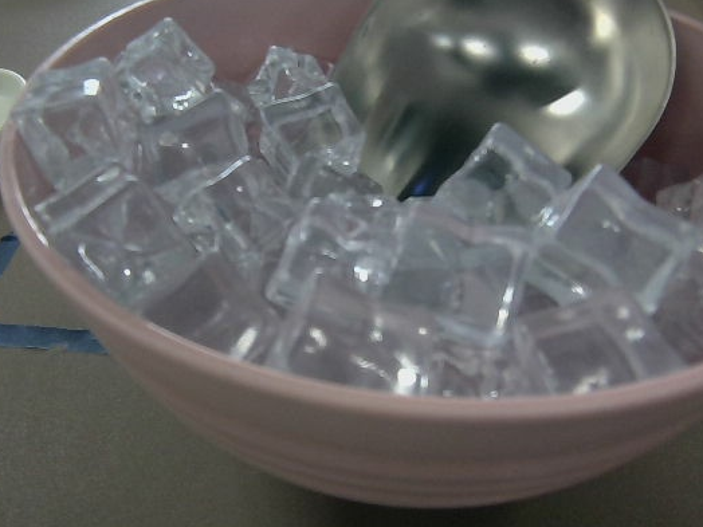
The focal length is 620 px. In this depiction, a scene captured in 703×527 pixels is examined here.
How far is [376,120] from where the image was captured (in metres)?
0.198

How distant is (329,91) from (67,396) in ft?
0.454

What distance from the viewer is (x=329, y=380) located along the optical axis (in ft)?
0.384

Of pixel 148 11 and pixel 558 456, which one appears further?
pixel 148 11

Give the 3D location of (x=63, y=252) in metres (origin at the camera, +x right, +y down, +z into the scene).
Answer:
(-0.061, -0.002, 0.132)

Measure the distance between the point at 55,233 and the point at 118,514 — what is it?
10.0 cm

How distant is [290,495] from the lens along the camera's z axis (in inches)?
7.58

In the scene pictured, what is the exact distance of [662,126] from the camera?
196 mm

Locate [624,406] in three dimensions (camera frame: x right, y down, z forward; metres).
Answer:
(0.042, 0.022, 0.096)

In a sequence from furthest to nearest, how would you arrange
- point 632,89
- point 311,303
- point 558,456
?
point 632,89 > point 311,303 > point 558,456

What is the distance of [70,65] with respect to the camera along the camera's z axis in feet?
0.597

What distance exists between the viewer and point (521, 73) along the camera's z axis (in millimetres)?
186

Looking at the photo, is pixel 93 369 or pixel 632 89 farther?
pixel 93 369

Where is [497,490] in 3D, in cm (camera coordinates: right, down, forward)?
(2.7, 4.1, 11.5)

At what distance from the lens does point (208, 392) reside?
0.338 ft

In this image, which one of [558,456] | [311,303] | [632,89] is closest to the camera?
[558,456]

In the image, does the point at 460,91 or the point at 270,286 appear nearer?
the point at 270,286

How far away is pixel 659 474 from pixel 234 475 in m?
0.131

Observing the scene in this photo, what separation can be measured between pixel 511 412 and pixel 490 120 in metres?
0.117

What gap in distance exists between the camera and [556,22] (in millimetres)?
187

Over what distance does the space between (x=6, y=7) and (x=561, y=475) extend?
1.489ft

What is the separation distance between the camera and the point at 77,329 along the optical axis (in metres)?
0.236

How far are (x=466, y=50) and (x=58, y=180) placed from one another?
0.122m
